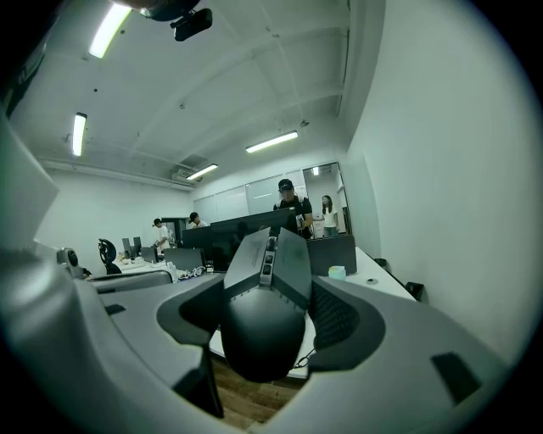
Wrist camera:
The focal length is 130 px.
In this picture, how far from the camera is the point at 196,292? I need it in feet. 0.2 ft
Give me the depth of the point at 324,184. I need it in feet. 10.6 ft
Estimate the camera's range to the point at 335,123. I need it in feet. 9.0 ft
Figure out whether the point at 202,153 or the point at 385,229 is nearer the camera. the point at 385,229
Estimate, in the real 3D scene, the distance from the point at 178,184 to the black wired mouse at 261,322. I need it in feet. 16.9 ft
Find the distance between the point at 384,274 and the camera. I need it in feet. 1.8 ft
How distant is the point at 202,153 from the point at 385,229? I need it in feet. 16.2 ft
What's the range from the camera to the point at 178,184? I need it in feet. 12.7 ft
